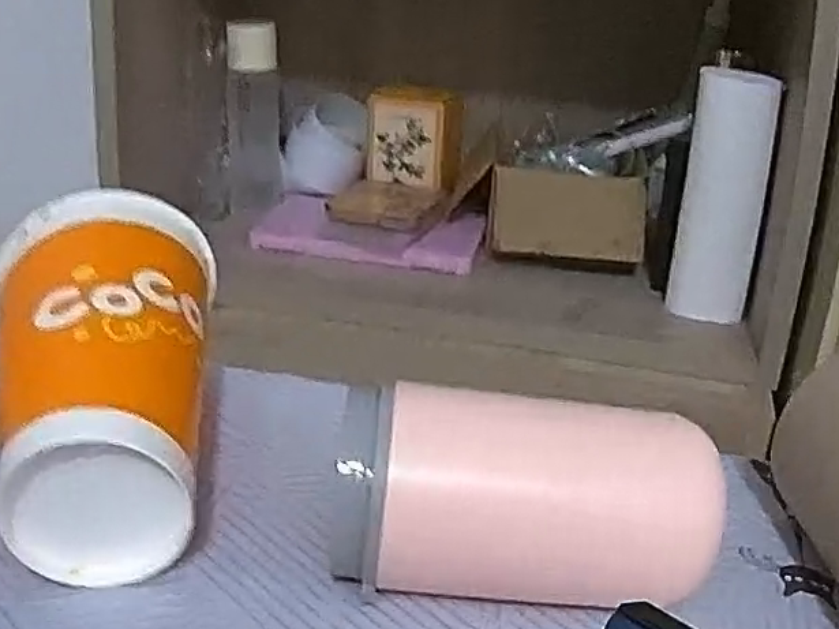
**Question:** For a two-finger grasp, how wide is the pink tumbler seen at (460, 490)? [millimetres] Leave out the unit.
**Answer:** 60

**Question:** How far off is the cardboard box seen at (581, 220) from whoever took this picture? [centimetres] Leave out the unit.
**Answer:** 74.0

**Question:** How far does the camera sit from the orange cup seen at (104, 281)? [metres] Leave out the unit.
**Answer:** 0.340

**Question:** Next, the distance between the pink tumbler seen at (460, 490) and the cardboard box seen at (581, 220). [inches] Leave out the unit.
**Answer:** 20.5

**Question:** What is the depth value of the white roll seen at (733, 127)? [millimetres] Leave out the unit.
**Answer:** 625

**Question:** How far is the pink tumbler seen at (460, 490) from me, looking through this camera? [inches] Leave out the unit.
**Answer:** 11.0

